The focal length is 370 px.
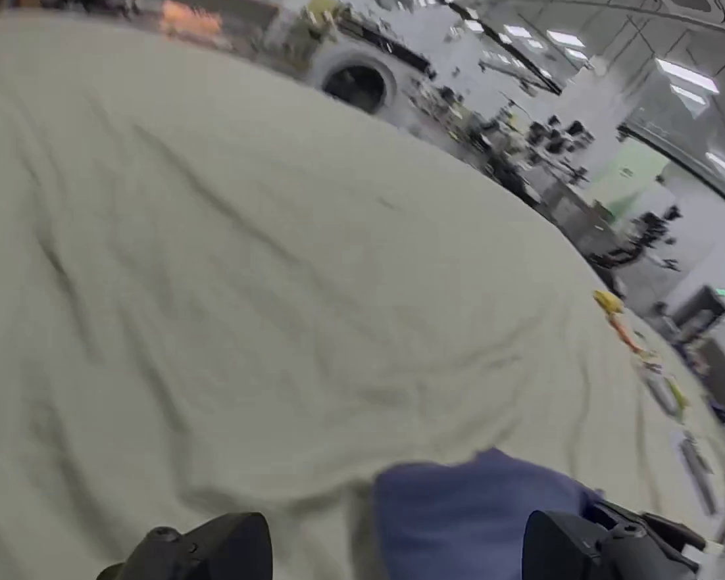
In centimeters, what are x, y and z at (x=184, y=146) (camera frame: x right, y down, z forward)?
(-17.2, -14.3, 32.3)

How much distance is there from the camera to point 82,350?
14.6 cm

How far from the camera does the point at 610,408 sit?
1.366ft

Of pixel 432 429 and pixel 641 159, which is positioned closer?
pixel 432 429

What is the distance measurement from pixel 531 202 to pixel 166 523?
18.101 ft

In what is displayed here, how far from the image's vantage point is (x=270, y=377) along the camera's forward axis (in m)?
0.197

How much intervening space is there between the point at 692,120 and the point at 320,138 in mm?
9586

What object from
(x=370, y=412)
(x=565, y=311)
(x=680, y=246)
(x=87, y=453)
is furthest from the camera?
(x=680, y=246)

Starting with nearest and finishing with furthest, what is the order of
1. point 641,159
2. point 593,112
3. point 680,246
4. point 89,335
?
point 89,335 → point 680,246 → point 641,159 → point 593,112

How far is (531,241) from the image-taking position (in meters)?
0.811

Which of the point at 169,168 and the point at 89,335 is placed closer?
the point at 89,335

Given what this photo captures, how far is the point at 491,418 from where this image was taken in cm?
27.2

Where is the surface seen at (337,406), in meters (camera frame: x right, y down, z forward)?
(-0.015, 0.066, 0.207)

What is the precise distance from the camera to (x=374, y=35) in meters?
1.753

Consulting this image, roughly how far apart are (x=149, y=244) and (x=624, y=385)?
66.8cm

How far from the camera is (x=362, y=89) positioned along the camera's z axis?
2010mm

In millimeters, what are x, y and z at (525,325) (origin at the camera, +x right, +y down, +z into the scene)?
(205, 40, 437)

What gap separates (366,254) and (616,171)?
20.461 feet

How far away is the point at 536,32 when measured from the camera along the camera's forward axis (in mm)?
6121

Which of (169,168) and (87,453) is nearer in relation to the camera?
(87,453)

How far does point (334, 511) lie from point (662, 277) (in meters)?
5.474

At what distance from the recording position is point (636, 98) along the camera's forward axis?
5.554m

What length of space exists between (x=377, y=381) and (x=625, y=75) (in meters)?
8.334
